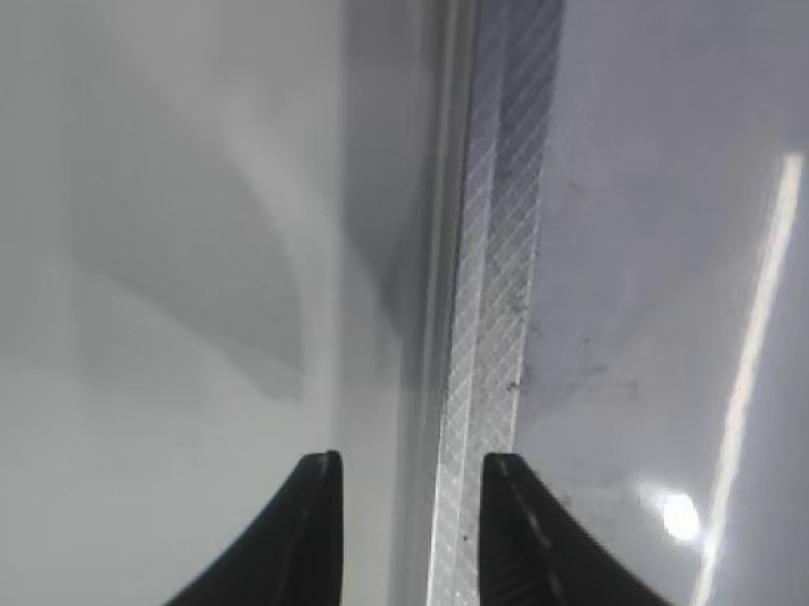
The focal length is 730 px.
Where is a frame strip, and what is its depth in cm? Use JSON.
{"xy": [495, 280], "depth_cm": 12.9}
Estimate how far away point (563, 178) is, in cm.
12.6
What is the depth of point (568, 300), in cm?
13.4
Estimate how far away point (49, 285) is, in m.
0.12
